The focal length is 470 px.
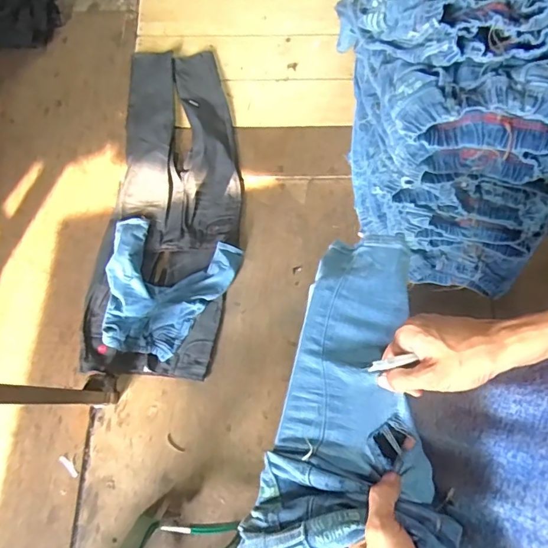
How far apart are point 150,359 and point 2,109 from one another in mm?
1113

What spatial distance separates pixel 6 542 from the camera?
48.81 inches

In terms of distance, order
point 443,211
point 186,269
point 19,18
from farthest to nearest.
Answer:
point 19,18, point 186,269, point 443,211

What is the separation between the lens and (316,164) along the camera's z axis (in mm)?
1638

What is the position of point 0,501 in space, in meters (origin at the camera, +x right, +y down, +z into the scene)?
(-0.757, 0.631, 1.297)

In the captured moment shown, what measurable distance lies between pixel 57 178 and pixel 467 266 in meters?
1.370

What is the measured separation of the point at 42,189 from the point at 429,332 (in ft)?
5.063

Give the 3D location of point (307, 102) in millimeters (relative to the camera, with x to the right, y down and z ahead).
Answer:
(125, -630, 1719)

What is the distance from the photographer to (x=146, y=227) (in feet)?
4.982

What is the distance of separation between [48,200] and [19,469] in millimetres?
846

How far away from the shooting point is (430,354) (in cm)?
42.5

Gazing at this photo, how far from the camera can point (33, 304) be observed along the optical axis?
1.493 metres

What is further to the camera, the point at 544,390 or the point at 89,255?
the point at 89,255

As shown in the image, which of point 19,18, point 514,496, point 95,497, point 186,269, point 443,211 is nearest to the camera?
point 514,496

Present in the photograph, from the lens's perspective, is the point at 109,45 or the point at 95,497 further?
the point at 109,45

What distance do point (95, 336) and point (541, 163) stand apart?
126.4 cm

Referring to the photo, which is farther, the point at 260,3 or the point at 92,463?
the point at 260,3

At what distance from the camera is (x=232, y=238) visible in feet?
5.025

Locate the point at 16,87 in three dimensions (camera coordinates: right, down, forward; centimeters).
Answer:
(-96.4, -69.7, 174.9)

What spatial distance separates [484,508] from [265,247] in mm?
1183

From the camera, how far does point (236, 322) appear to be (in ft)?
4.810

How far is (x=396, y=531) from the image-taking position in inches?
14.61

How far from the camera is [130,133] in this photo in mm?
1637
